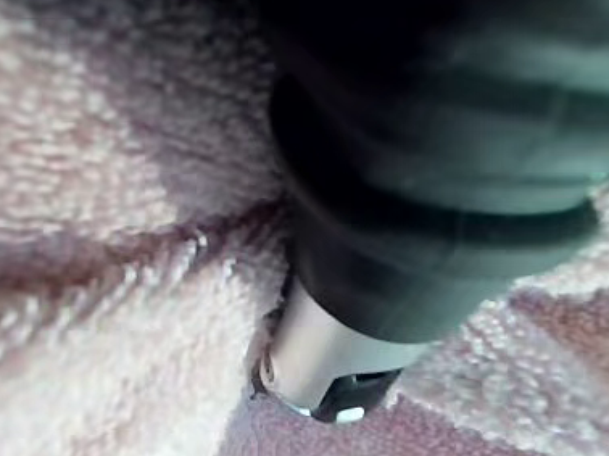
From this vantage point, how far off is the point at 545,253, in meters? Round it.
0.08
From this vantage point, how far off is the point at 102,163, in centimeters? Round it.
9
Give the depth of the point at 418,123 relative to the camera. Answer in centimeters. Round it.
6
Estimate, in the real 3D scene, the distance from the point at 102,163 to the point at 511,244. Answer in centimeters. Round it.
7
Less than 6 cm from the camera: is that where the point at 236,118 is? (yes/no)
no
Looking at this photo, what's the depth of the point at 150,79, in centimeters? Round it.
9
